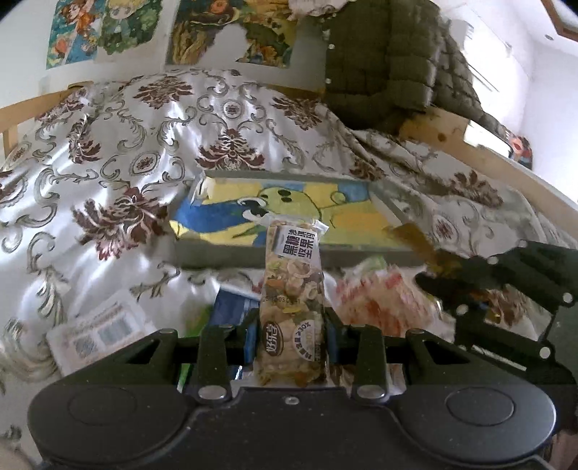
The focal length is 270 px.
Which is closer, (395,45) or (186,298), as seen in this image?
(186,298)

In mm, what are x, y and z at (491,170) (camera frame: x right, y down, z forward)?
(479, -191, 502)

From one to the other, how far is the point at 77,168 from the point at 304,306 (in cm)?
47.2

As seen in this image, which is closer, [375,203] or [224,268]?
[224,268]

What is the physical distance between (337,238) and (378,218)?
124mm

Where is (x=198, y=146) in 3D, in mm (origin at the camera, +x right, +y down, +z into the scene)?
(-201, -219, 522)

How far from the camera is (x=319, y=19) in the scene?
0.769 metres

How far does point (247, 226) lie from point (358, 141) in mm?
526

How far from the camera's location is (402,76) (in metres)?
0.643

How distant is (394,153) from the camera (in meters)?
0.647

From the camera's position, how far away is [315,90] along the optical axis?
3.592 feet

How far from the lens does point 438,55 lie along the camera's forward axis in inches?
23.60

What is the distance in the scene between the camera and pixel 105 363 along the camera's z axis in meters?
0.063

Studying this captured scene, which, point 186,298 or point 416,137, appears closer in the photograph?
point 186,298

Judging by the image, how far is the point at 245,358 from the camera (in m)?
0.093

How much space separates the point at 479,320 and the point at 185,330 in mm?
224

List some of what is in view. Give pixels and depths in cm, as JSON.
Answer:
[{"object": "tray", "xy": [356, 218], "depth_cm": 47.1}, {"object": "nut bar", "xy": [292, 299], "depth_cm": 13.9}]

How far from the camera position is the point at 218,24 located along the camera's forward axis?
76.2cm
